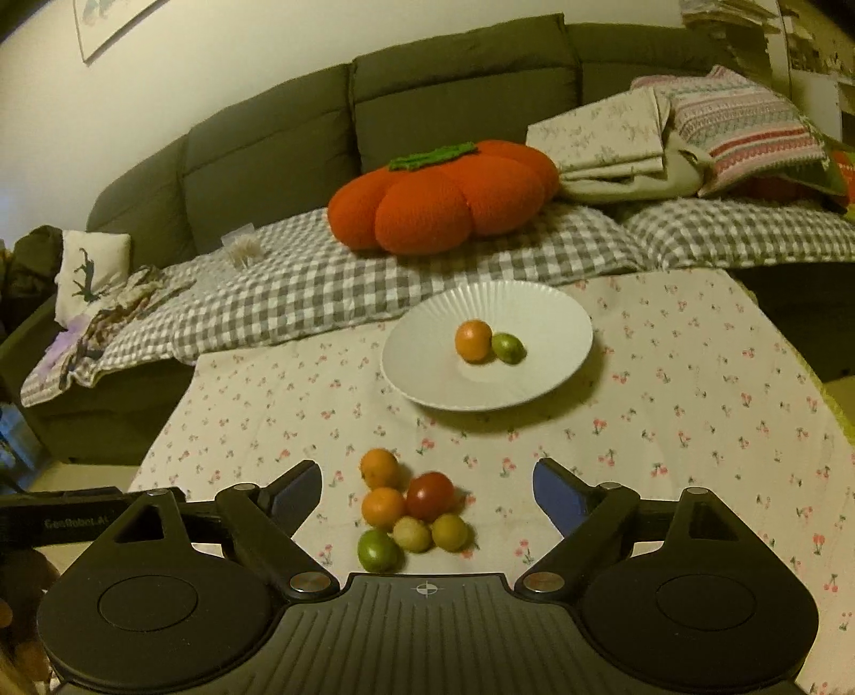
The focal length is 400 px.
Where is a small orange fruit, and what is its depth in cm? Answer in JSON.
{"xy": [473, 336], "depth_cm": 39.7}
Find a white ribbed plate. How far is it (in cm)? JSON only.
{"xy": [422, 365], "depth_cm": 40.5}
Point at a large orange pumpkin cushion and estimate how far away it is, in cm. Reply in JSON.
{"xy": [422, 203], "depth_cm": 46.9}
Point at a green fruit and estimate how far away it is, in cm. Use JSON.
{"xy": [378, 551], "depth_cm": 25.3}
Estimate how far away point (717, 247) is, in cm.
43.1
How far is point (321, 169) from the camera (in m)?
0.91
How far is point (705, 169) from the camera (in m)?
0.48
